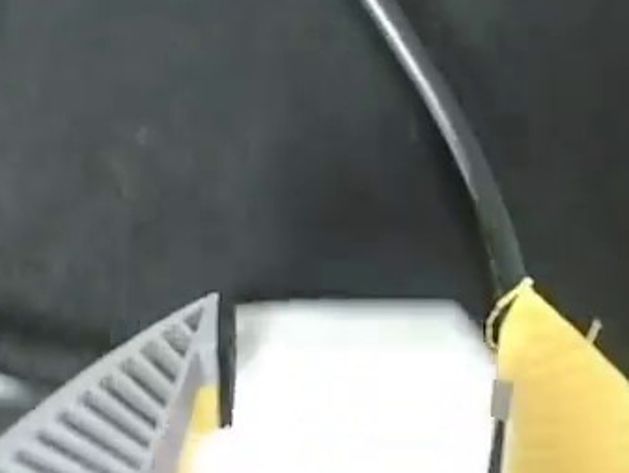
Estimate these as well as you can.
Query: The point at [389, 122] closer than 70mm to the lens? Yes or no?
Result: No
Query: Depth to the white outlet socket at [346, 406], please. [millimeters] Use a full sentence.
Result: The camera is separated from the white outlet socket at [346, 406] by 139mm.
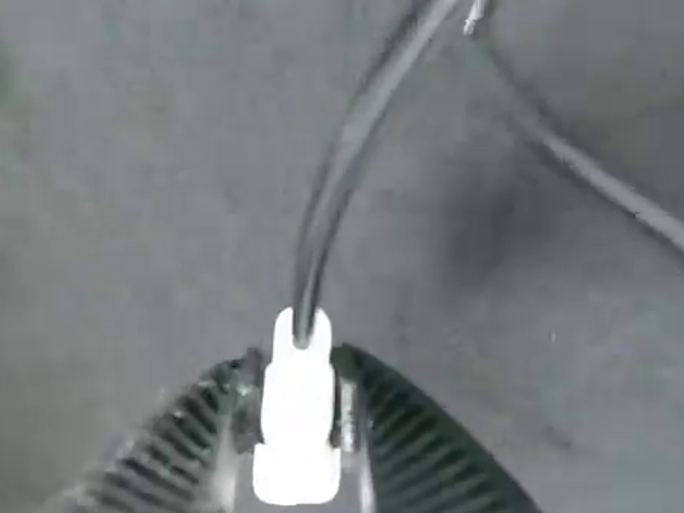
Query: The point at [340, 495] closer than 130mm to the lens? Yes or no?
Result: No
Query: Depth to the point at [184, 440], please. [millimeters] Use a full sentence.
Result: The camera is separated from the point at [184, 440] by 103mm.
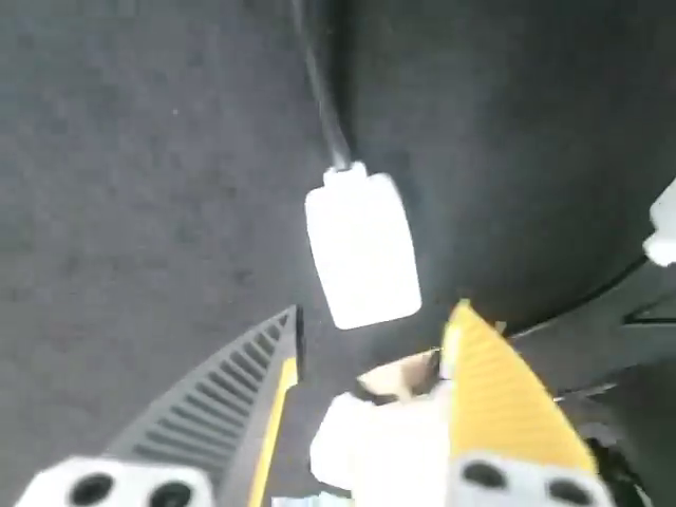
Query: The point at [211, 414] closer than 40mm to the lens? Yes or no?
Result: No
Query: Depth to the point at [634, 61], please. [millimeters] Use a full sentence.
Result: The camera is separated from the point at [634, 61] by 141mm.
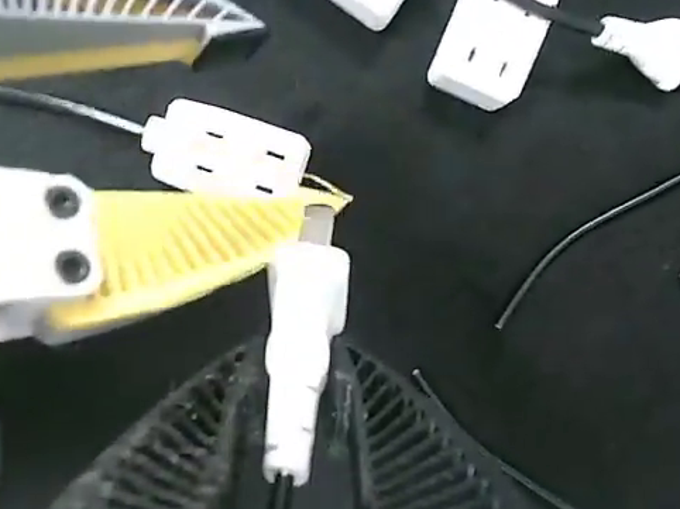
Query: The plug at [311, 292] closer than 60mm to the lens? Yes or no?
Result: No
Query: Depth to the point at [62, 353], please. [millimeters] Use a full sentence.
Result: The camera is separated from the point at [62, 353] by 240mm.
